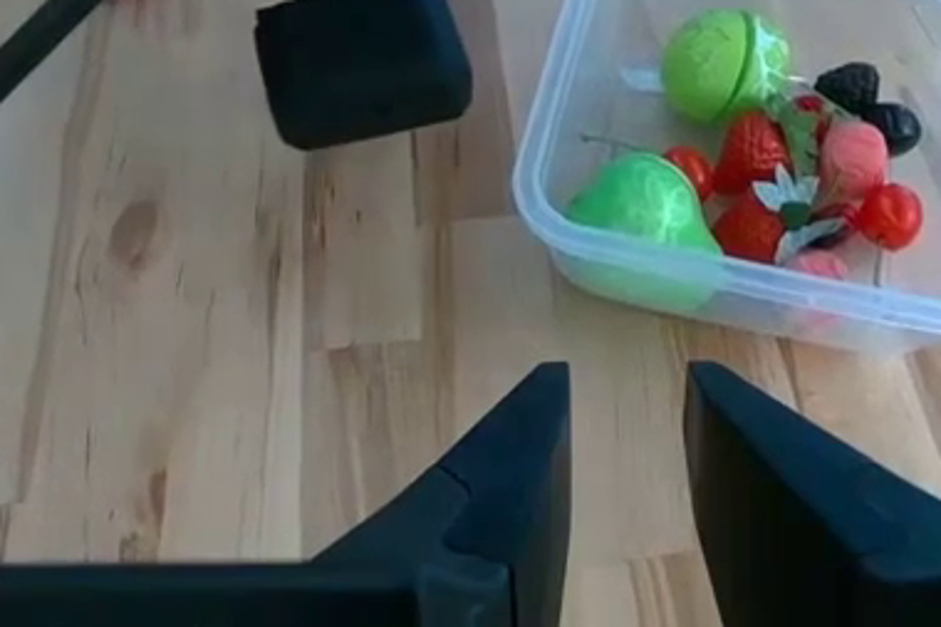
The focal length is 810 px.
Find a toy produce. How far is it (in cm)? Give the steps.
Location: (726, 55)
Endpoints: (662, 66), (786, 66)
Span in the image = 786 - 662 = 124 px
True span ≈ 5.0 cm
Distance from the camera = focal length × true span / span in the image = 810 × 5.0 / 124 = 32.7 cm
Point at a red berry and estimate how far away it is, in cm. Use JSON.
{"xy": [687, 157], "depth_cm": 31.6}
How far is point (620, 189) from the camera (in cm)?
28.3
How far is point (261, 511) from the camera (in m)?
0.259
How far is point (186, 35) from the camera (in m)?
0.351
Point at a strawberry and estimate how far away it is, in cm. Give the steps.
Location: (754, 154)
Endpoints: (721, 153), (788, 153)
Span in the image = 788 - 721 = 67 px
True span ≈ 2.6 cm
Distance from the camera = focal length × true span / span in the image = 810 × 2.6 / 67 = 31.4 cm
